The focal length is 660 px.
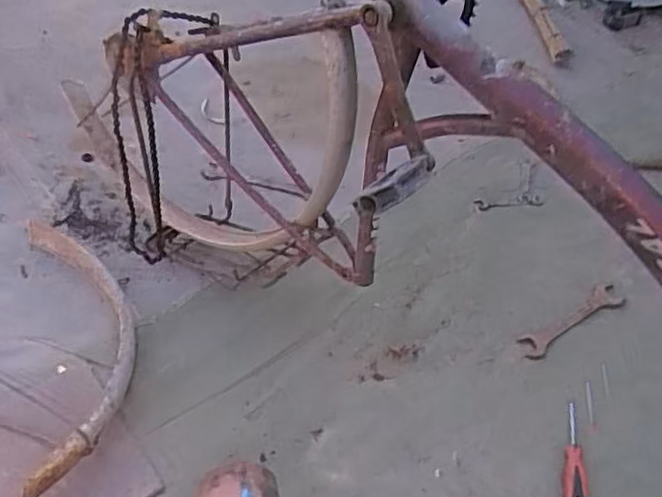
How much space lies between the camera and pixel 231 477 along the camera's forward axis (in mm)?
846

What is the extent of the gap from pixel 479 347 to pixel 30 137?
1042mm

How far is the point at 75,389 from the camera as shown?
1.034 metres

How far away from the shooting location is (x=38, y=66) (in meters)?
1.637

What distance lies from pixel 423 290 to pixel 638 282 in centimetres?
38.6

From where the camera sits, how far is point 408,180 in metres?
0.651

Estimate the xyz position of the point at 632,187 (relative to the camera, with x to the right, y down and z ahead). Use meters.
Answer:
(0.294, -0.059, 0.647)

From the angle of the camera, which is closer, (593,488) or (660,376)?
(593,488)

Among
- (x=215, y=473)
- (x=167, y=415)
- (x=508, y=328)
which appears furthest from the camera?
(x=508, y=328)

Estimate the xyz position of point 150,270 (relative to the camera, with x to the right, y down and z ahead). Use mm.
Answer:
(-325, 39, 1194)

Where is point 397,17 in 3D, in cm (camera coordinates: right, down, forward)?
(7.0, -24.4, 70.0)

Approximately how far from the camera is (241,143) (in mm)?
1451

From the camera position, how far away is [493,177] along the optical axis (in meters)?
1.373

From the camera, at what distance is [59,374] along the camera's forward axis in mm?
1048

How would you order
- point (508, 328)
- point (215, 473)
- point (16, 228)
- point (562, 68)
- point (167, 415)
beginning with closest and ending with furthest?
1. point (215, 473)
2. point (167, 415)
3. point (508, 328)
4. point (16, 228)
5. point (562, 68)

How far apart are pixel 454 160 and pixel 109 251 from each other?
2.385 ft

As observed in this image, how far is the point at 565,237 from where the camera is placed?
50.33 inches

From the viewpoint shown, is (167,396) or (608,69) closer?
(167,396)

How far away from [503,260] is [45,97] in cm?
108.2

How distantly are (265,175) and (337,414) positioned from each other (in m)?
0.620

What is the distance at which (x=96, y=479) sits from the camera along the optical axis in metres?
0.927

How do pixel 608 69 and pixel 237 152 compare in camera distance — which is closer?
pixel 237 152

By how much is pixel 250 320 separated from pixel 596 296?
614 mm
